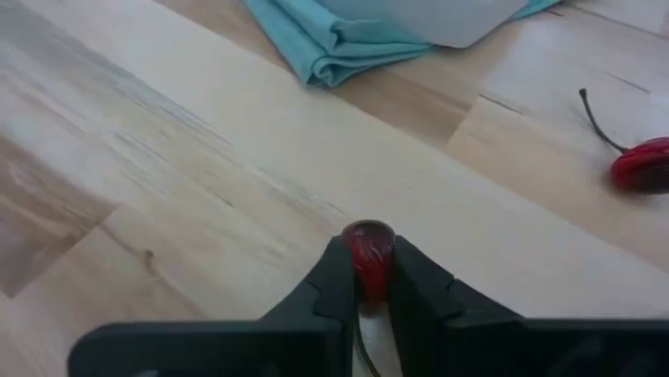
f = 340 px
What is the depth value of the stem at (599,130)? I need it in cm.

14.0 cm

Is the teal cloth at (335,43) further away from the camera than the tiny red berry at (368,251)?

yes

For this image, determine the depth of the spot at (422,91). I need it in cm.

15.1 cm

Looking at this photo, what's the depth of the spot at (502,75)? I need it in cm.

15.7 cm

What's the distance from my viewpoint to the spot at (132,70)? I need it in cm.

15.8 cm

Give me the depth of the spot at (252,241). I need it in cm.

11.6 cm

